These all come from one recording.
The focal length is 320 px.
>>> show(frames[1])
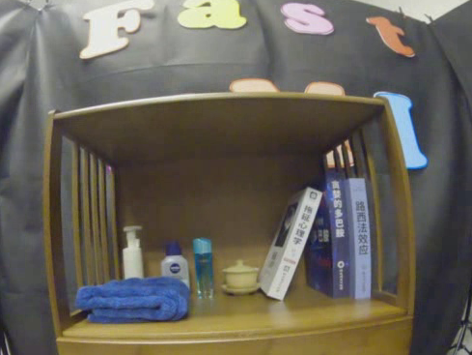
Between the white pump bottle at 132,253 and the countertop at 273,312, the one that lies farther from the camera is the white pump bottle.
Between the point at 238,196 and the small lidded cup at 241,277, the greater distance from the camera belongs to the point at 238,196.
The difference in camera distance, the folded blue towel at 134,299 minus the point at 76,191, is -8cm.
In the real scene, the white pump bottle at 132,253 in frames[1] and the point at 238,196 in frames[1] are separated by 30cm, point to point.
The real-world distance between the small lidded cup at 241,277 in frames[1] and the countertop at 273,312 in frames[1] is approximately 16cm.
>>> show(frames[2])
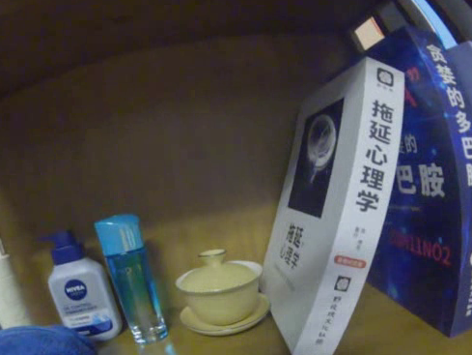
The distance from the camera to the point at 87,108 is 34cm.
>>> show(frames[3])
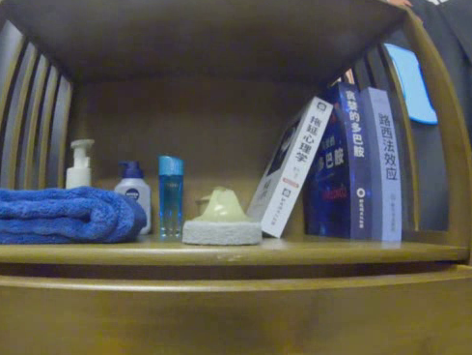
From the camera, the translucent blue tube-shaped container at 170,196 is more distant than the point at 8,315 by 37cm.
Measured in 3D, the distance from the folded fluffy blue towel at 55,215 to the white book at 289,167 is 31cm.
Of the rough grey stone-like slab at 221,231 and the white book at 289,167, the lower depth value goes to the rough grey stone-like slab.
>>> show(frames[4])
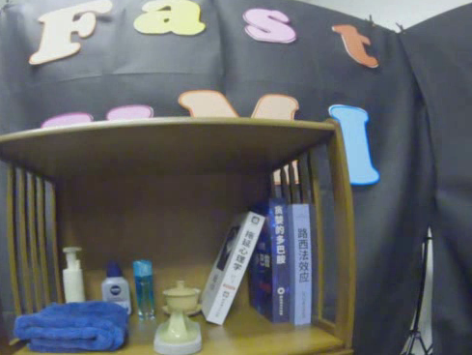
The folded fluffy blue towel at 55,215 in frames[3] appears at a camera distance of 26cm.
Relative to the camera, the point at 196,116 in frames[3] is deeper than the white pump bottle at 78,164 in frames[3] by 13cm.
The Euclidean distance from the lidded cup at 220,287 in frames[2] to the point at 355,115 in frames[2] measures 18cm.
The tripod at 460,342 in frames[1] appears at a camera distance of 89cm.
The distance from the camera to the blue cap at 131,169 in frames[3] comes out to 51cm.
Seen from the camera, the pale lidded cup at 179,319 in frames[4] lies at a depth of 42cm.
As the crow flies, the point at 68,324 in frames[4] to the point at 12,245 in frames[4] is 18cm.
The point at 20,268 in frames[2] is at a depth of 31cm.
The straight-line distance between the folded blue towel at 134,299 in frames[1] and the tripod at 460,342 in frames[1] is 131cm.
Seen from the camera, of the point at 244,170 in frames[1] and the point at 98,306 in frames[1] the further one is the point at 244,170 in frames[1].
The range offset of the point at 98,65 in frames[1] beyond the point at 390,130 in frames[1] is 38cm.
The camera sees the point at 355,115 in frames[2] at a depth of 20cm.
